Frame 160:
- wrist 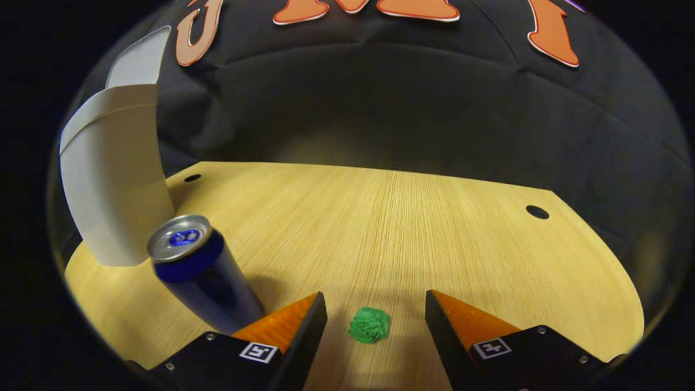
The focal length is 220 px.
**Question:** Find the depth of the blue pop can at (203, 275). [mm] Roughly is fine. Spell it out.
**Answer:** one hundred one millimetres

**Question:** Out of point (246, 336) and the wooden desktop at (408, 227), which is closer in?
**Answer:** point (246, 336)

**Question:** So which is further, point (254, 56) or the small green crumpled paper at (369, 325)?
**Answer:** point (254, 56)

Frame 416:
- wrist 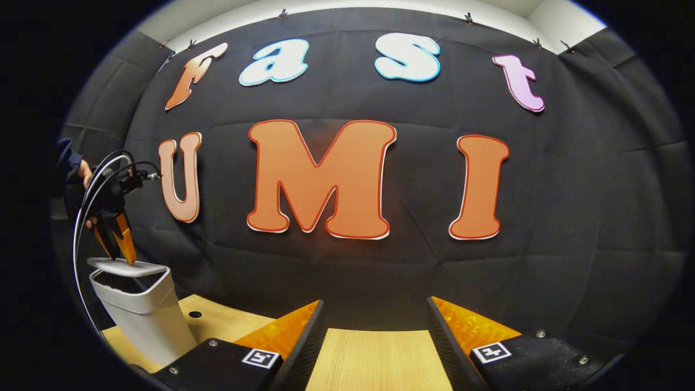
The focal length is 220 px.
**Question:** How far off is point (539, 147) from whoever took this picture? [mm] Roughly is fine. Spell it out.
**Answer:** four hundred twenty-four millimetres

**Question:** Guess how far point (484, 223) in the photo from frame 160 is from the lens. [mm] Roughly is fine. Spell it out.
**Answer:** three hundred millimetres

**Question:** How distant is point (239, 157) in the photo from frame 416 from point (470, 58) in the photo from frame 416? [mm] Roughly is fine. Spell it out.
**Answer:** seven hundred twenty-seven millimetres

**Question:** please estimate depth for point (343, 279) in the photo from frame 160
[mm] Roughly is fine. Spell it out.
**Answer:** two hundred sixteen millimetres

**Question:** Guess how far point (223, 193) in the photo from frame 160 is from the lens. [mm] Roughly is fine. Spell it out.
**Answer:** four hundred six millimetres

